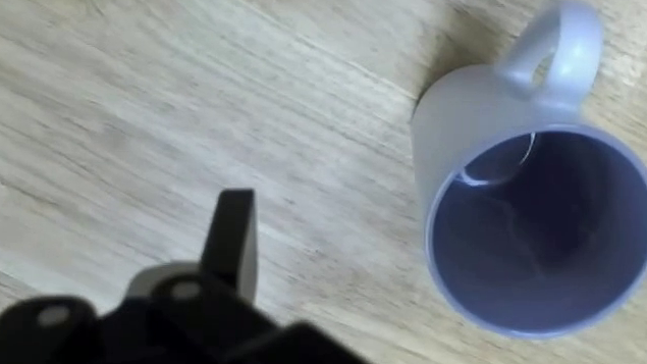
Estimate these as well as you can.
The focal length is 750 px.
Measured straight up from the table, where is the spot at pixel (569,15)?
Its height is 9.7 cm.
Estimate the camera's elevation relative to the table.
The camera is at 37.2 cm.
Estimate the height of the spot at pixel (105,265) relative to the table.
Its height is 0.0 cm.
